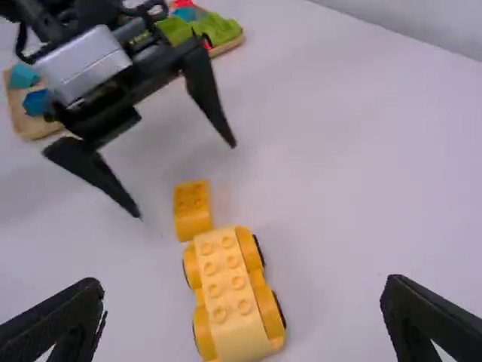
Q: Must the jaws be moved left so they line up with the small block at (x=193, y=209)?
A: Yes.
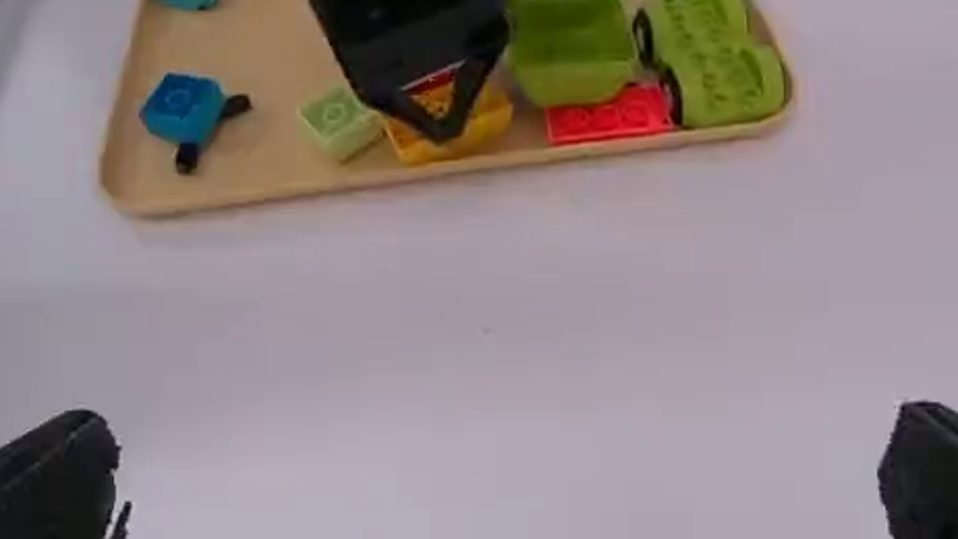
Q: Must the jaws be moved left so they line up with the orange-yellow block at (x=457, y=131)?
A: Yes.
